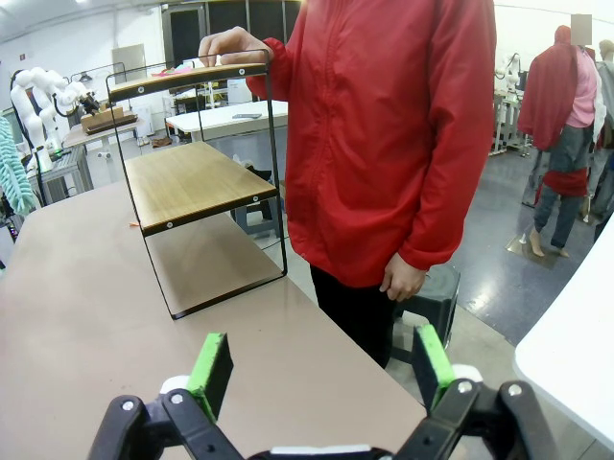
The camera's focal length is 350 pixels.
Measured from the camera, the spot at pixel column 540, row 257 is 1.94 m away.
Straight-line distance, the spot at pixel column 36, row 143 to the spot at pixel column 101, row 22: 4.72 m.
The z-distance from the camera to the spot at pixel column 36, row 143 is 1.70 m.
